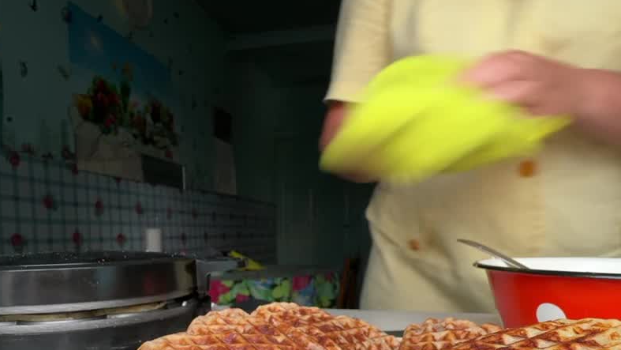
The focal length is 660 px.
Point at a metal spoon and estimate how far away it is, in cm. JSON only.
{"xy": [494, 254], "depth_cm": 50.7}
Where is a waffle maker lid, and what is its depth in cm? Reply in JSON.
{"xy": [39, 282], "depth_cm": 43.0}
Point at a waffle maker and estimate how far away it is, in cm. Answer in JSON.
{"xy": [28, 312], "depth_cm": 43.3}
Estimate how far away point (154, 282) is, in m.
0.475
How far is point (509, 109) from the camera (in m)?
0.526
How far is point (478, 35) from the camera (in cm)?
72.0
